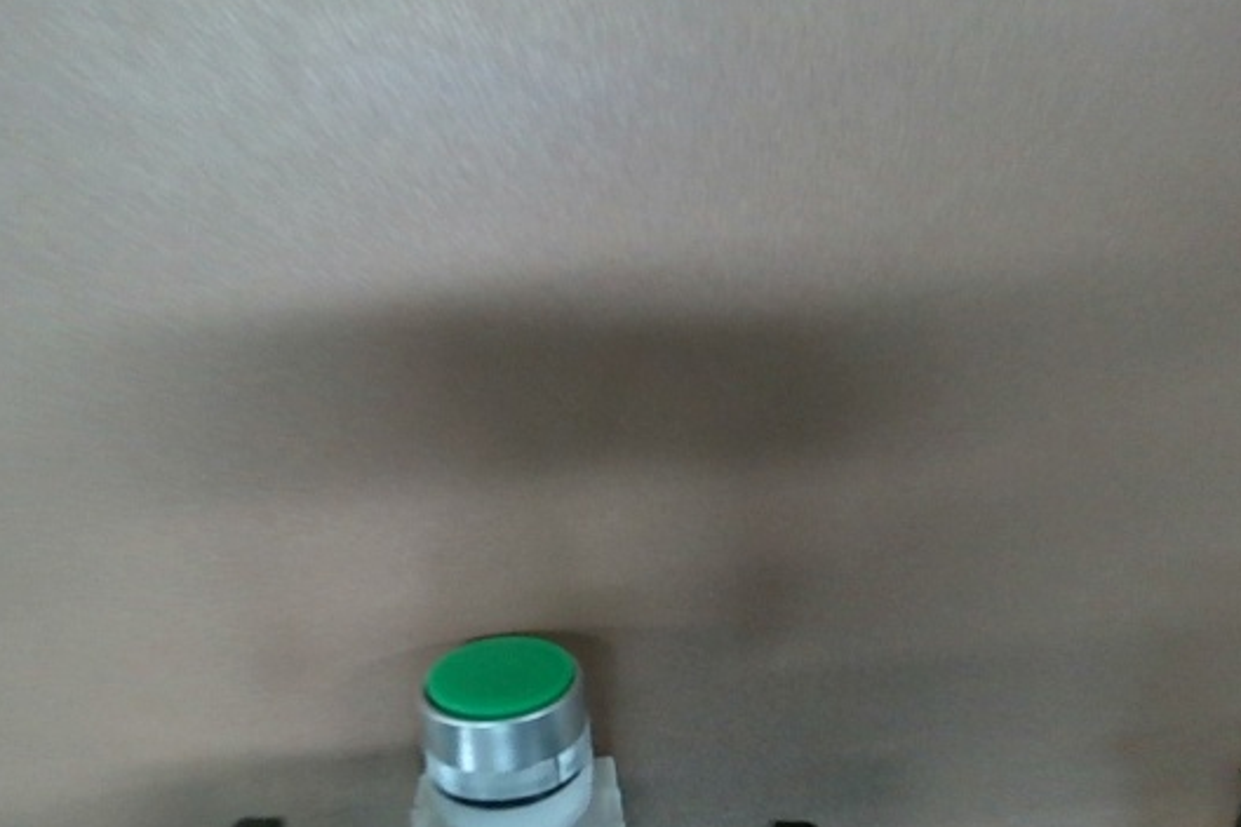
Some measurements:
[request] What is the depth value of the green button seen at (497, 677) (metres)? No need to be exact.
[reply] approximately 0.15 metres
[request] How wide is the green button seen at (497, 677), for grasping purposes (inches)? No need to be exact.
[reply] approximately 1 inch
